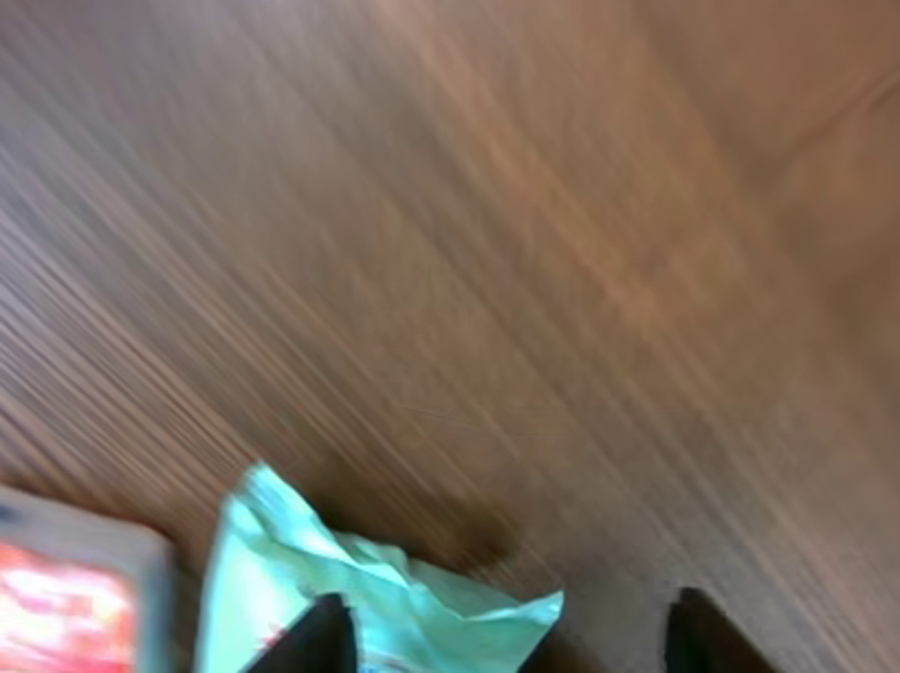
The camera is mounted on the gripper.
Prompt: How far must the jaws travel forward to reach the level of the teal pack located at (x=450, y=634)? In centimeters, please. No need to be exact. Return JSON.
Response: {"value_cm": 5}

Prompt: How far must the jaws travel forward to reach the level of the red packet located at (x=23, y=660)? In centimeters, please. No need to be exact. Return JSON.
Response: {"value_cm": 4}

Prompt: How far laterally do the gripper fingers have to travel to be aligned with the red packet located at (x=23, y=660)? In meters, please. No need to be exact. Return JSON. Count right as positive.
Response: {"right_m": -0.11}

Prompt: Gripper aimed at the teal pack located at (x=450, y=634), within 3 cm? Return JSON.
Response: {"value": false}

